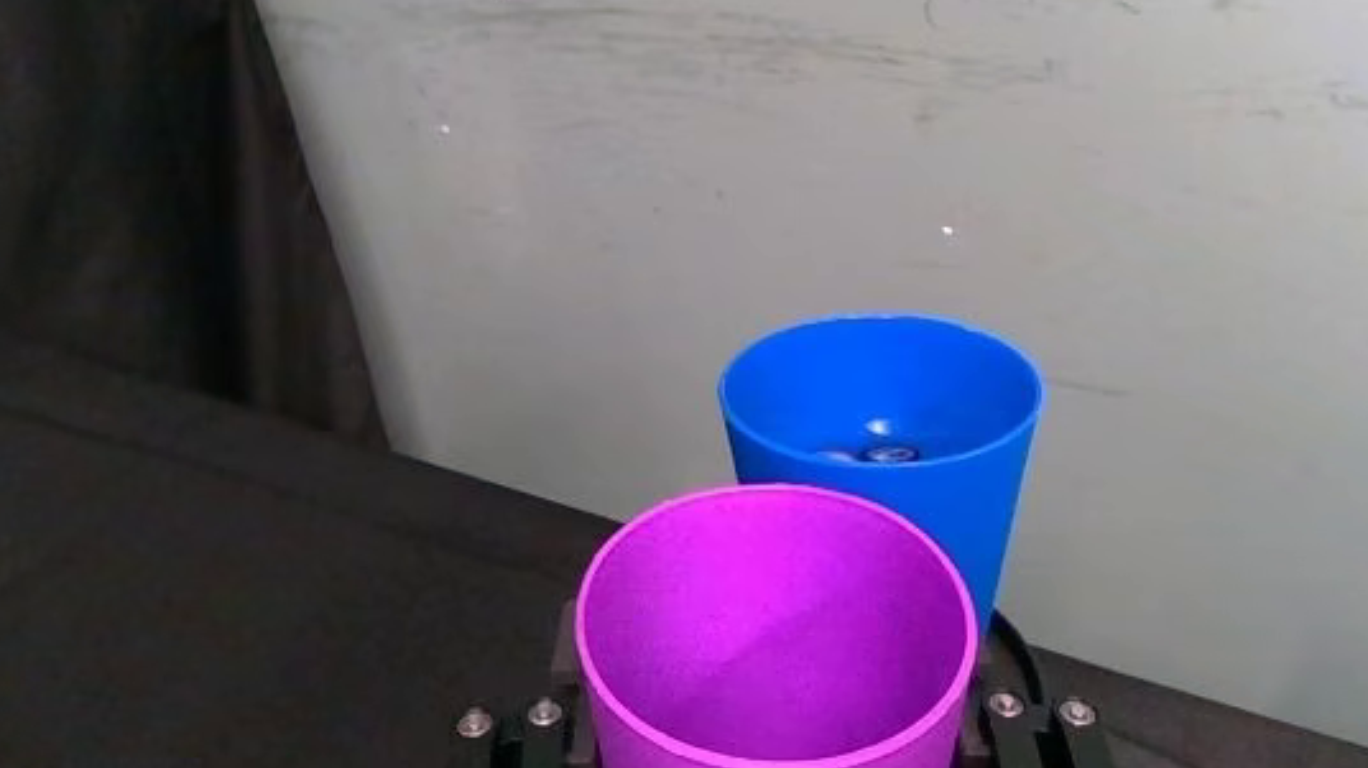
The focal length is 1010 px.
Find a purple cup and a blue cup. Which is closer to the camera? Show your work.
Purple cup: at (777, 639), depth ≈ 16.0 cm
Blue cup: at (907, 412), depth ≈ 23.1 cm
Comparison: 16.0 < 23.1
Closer: purple cup
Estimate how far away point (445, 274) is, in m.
0.86
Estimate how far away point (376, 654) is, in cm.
38.6
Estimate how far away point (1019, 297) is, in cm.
59.3
